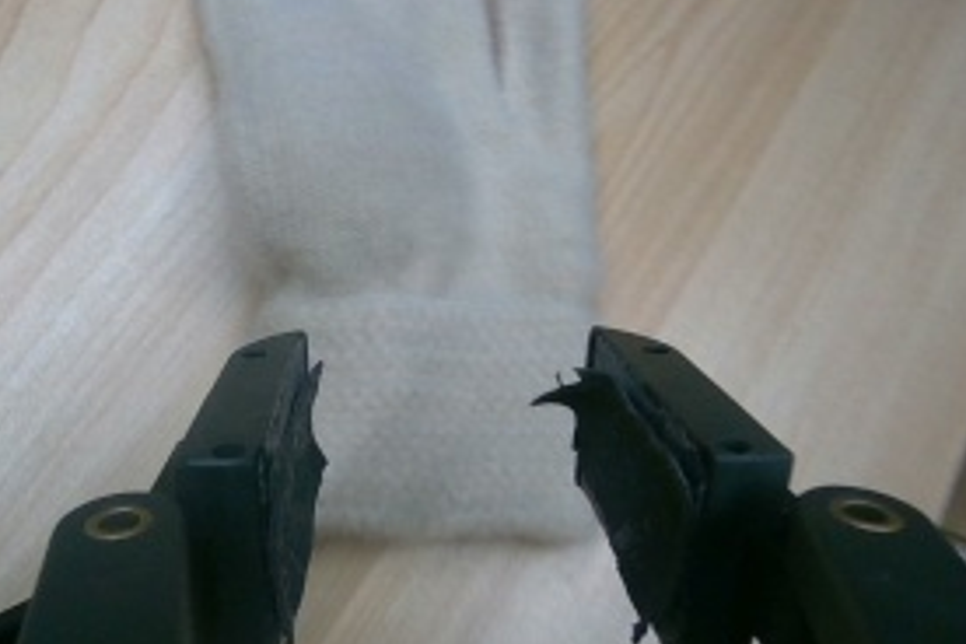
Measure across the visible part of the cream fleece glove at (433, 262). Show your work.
Physical size ≈ 7.7 cm
Edge pixels: (267, 262), (596, 262)
Size in the image = 596 - 267 = 329 px
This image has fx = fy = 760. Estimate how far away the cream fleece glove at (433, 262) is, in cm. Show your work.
Distance from the camera = focal length × physical size / size in the image = 760 × 7.7 / 329 = 17.8 cm
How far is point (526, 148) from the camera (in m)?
0.186
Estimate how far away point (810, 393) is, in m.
0.189
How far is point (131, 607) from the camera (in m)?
0.063
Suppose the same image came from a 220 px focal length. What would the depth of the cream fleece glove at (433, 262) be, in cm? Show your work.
Distance from the camera = focal length × physical size / size in the image = 220 × 7.7 / 329 = 5.1 cm
